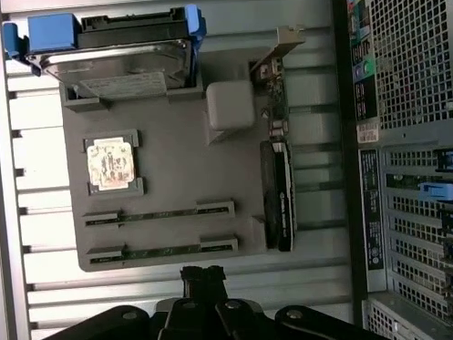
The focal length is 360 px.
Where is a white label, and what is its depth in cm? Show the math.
Position in the image: (137, 85)
Edges: (89, 90), (164, 83)
Size in the image = √((164 - 89)² + (90 - 83)²) = 75 px
True size ≈ 6.1 cm
Depth = focal length · true size / size in the image = 360 · 6.1 / 75 = 29.3 cm
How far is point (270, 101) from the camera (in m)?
0.30
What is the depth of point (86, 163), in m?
0.36
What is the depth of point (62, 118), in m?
0.36
